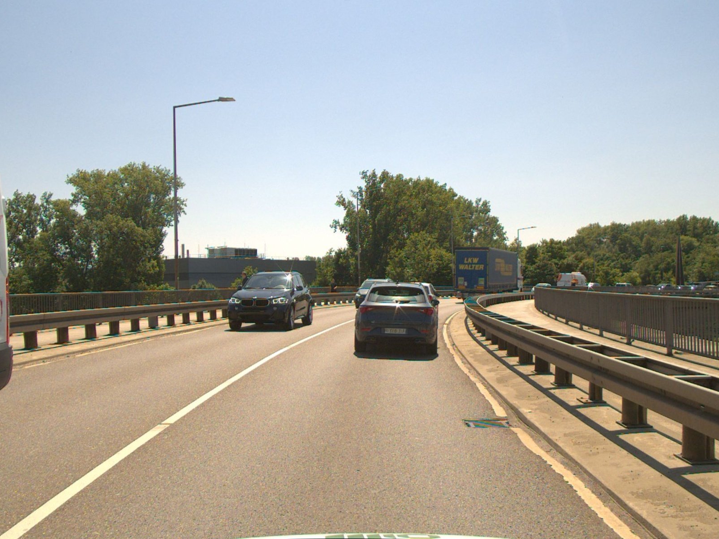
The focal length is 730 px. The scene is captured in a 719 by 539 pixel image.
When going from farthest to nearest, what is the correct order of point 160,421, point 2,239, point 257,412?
point 257,412, point 160,421, point 2,239

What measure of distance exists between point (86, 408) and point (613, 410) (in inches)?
231

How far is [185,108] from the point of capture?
30.5 m

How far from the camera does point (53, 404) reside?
27.9 ft

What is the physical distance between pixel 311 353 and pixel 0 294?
919cm

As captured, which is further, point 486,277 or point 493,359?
point 486,277

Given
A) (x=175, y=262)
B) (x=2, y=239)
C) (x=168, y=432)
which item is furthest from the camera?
(x=175, y=262)

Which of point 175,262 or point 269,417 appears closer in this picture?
point 269,417

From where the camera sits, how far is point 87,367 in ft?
40.4

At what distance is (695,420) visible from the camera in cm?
504

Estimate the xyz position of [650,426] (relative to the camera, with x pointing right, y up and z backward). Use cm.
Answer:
(271, -140, -684)

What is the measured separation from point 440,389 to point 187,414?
13.0 ft

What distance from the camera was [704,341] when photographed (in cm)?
1164

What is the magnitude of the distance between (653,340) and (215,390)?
342 inches

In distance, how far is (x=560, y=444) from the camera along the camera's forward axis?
6.56 m

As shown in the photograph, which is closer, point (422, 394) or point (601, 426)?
point (601, 426)

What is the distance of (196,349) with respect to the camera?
615 inches

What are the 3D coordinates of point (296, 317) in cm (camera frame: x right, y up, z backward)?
(-199, -145, -2299)

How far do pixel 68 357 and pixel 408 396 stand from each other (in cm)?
717

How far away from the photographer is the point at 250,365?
1269 cm

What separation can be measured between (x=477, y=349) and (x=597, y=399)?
289 inches

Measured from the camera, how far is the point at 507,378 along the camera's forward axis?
429 inches

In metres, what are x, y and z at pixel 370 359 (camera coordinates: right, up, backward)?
(0.22, -1.66, -14.03)
